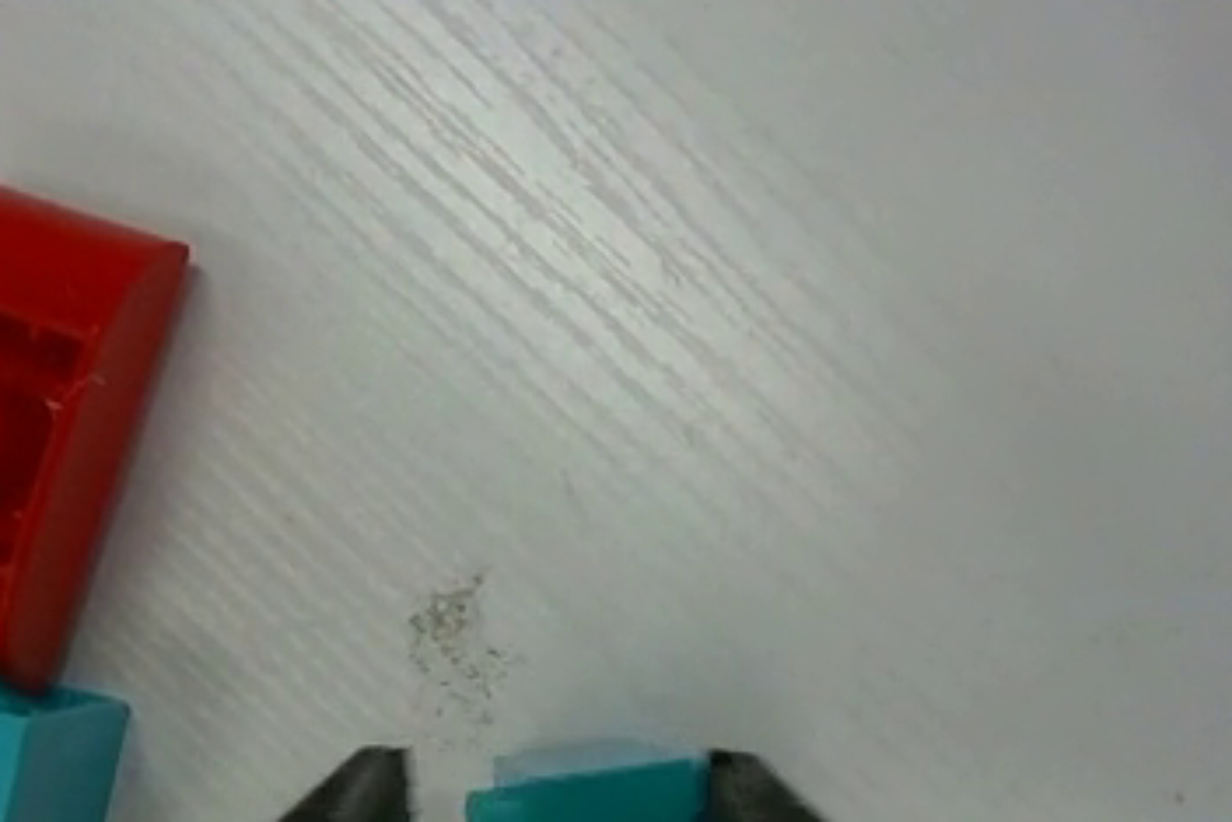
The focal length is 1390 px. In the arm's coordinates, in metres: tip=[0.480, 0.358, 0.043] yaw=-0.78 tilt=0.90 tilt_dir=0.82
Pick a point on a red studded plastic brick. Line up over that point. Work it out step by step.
Red studded plastic brick: at (8, 327)
Going straight down, the gripper lands at: (552, 777)
Gap right in the image ≈ -0.066 m
Gap up in the image ≈ 0.053 m
Image right, in the arm's axes = (cos(yaw), sin(yaw)) = (cos(-0.78), sin(-0.78)) = (0.711, -0.703)
Image up, in the arm's axes = (-sin(yaw), cos(yaw)) = (0.703, 0.711)
Move = gap right × image right + gap up × image up = -0.066 × (0.711, -0.703) + 0.053 × (0.703, 0.711) = (-0.010, 0.084) m
Target = tip + move = (0.480, 0.358) + (-0.010, 0.084) = (0.470, 0.442) m
Length of the move = √((-0.010)² + 0.084²) = 0.085 m
Lined up already (within 0.02 m)? 0.085 ≥ 0.02, so no
